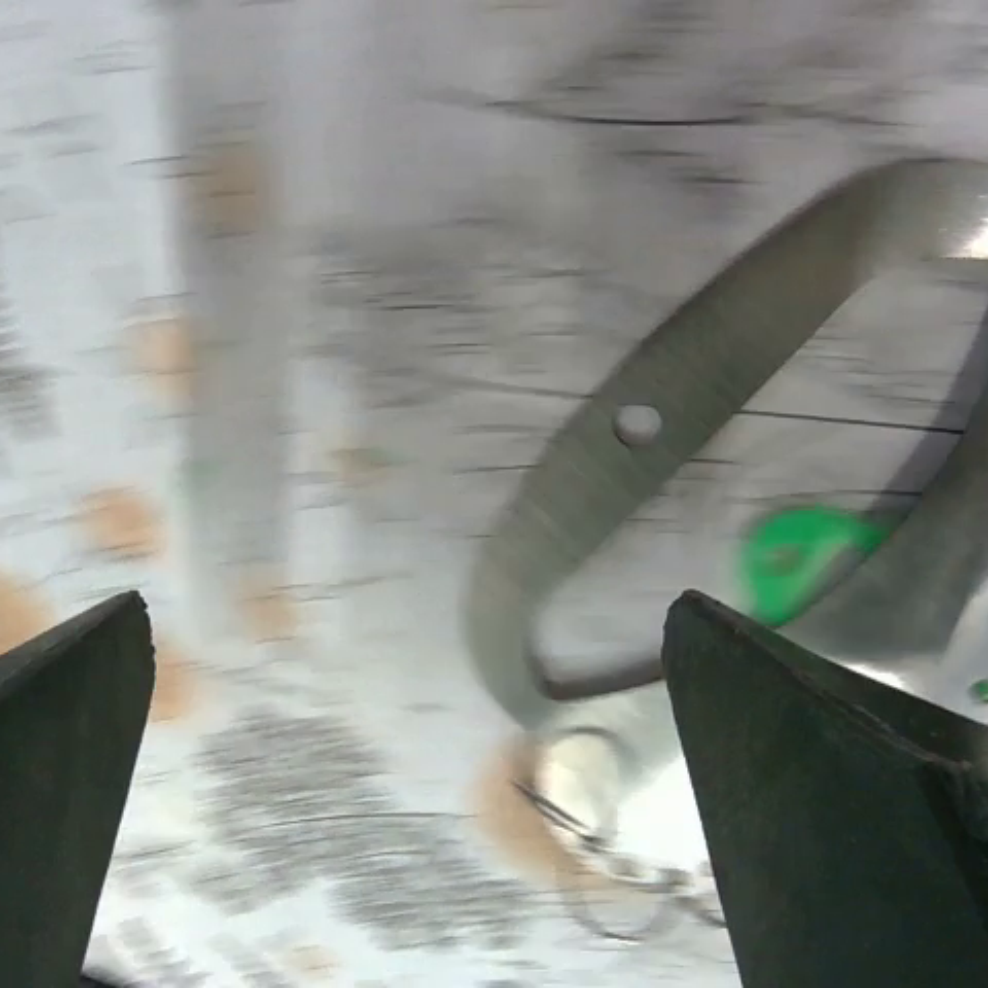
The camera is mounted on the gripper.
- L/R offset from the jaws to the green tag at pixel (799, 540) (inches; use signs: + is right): 2.7
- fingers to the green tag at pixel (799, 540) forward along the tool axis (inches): 0.4
